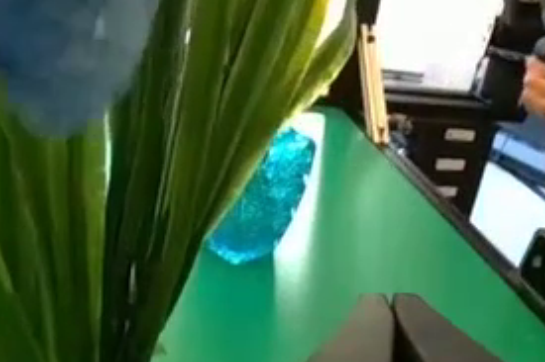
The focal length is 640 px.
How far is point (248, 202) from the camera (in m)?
0.46
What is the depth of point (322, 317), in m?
0.44
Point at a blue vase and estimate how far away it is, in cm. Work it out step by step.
Position in the image: (252, 228)
Edges: (229, 262), (309, 139)
Apparent size = √((309 - 229)² + (262 - 139)²) = 147 px
True size ≈ 11.0 cm
Distance = focal length × true size / apparent size = 640 × 11.0 / 147 = 47.9 cm
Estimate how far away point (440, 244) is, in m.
0.57
